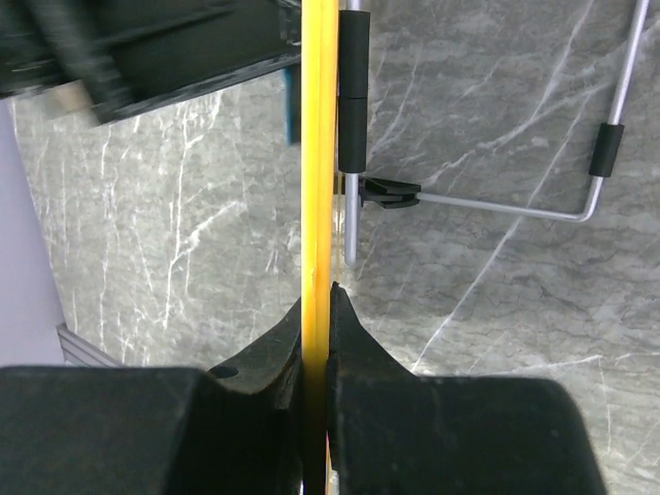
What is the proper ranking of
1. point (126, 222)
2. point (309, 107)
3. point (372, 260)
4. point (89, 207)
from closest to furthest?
point (309, 107), point (372, 260), point (126, 222), point (89, 207)

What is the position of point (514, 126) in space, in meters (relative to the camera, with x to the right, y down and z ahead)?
(0.101, -0.068, 0.231)

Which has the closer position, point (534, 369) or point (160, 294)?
point (534, 369)

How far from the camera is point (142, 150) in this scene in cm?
43.1

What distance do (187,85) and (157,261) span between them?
0.379 meters

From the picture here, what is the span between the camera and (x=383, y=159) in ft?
0.926

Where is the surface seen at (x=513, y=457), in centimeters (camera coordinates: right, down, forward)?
(1.3, 1.6, 3.0)

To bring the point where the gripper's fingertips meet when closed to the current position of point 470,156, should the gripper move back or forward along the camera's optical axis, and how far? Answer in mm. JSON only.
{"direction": "forward", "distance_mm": 100}

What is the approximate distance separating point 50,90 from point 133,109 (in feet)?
0.087

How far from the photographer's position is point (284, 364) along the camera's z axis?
0.080 meters

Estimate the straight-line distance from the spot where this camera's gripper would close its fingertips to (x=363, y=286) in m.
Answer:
0.178

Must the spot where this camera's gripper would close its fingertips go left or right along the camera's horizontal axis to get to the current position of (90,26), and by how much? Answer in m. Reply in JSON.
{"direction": "left", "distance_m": 0.075}

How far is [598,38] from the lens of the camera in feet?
0.651

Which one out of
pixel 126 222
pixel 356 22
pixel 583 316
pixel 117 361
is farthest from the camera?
pixel 117 361

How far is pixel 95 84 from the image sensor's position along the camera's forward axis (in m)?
0.136

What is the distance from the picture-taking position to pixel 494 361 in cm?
28.3

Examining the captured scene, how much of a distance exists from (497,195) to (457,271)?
0.195ft

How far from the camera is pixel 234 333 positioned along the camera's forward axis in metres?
0.441

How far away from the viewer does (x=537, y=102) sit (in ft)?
0.725

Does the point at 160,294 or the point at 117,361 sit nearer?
the point at 160,294

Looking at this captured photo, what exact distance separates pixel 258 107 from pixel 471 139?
0.571ft

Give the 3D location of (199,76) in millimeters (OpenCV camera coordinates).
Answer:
(-52, -63, 150)

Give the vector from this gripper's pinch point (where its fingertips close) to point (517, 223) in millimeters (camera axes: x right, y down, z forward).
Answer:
(115, -32, 97)

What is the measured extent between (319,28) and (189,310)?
1.502ft

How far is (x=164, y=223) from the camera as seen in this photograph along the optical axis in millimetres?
450

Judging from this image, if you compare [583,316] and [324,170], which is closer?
[324,170]

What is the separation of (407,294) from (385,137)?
0.116 metres
